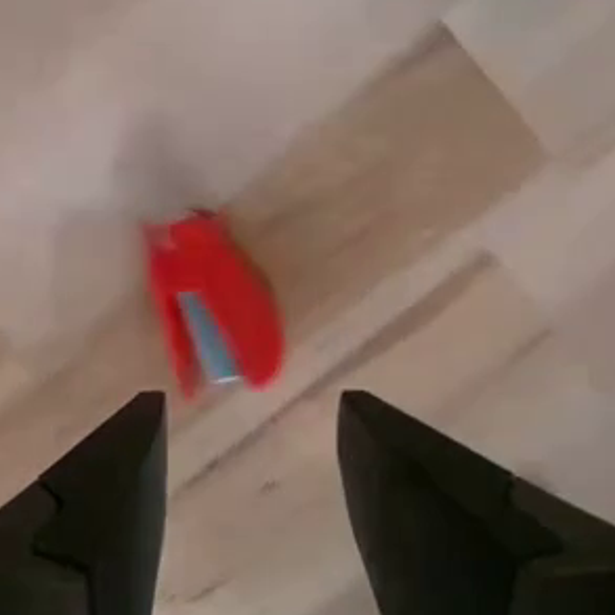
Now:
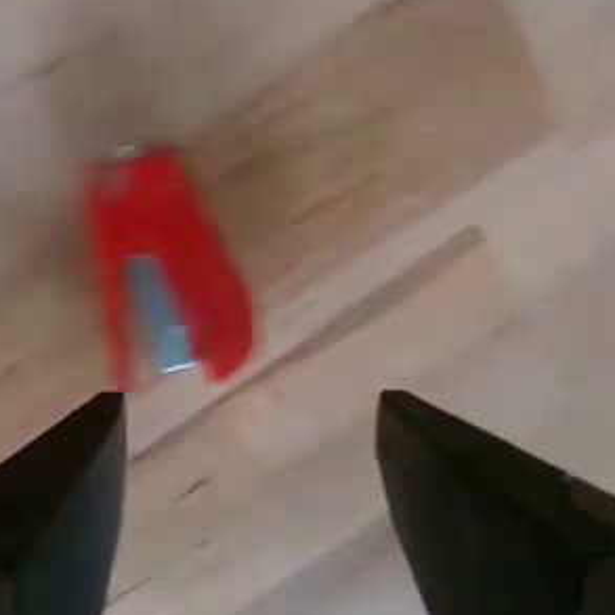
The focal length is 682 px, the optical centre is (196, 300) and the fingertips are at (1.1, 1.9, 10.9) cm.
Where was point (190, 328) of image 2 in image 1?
[231, 347]
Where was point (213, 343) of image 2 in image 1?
[250, 358]
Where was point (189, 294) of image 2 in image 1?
[226, 318]
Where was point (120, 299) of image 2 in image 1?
[178, 326]
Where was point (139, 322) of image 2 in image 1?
[193, 344]
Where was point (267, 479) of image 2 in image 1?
[323, 482]
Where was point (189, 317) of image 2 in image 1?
[230, 338]
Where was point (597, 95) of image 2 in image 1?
[582, 128]
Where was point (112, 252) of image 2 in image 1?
[167, 291]
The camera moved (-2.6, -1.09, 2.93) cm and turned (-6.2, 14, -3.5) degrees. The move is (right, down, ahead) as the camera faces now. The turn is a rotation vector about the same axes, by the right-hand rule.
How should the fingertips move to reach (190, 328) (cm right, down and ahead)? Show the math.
Match in image 1: (231, 347)
Lens distortion: small
With the camera's turn undone = (231, 347) rotated by (6.2, -14, 3.5) degrees = (62, 270)
Parallax in x = 62 - 190 = -128 px
Pixels from centre = 62 - 196 = -134 px
Depth = (focal length × move right - pixels from centre × move ahead) / parallax = (682 × (-2.6) - (-134) × 2.93) / (-128) = (-1773.2 - (-392.62)) / (-128) = -1380.58 / (-128) = 10.8 cm
Right of the camera = (x - centre x) × depth / focal length = (190 - 196) × 10.8 / 682 = -0.1 cm
Down from the camera = (y - centre y) × depth / focal length = (328 - 300) × 10.8 / 682 = 0.4 cm
Offset = (right, down, depth) - fingertips = (-0.1, 0.4, 10.8) - (1.1, 1.9, 10.9) = (-1.2, -1.5, -0.1) cm
Is that point where the fingertips would close? maybe
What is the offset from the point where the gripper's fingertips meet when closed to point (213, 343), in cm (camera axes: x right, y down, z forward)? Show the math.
Match in image 1: (250, 358)
Lens distortion: small
With the camera's turn undone = (250, 358) rotated by (6.2, -14, 3.5) degrees = (81, 282)
Parallax in x = 81 - 213 = -132 px
Pixels from centre = 81 - 196 = -115 px
Depth = (focal length × move right - pixels from centre × move ahead) / parallax = (682 × (-2.6) - (-115) × 2.93) / (-132) = (-1773.2 - (-336.95)) / (-132) = -1436.25 / (-132) = 10.9 cm
Right of the camera = (x - centre x) × depth / focal length = (213 - 196) × 10.9 / 682 = 0.3 cm
Down from the camera = (y - centre y) × depth / focal length = (343 - 300) × 10.9 / 682 = 0.7 cm
Offset = (right, down, depth) - fingertips = (0.3, 0.7, 10.9) - (1.1, 1.9, 10.9) = (-0.8, -1.2, 0.0) cm
Is that point where the fingertips would close? maybe
